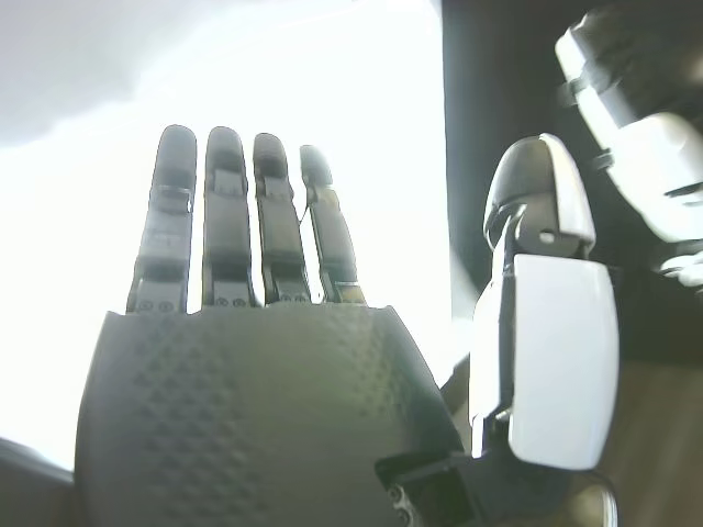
Estimate the distance between the camera and the spot at pixel (41, 224). Report lengths in m. 0.25 meters
If I'm looking through this camera, how far away is the spot at pixel (250, 60) (m)? 0.29 meters
The spot at pixel (250, 60) and the spot at pixel (211, 78): distance (m)? 0.04 meters
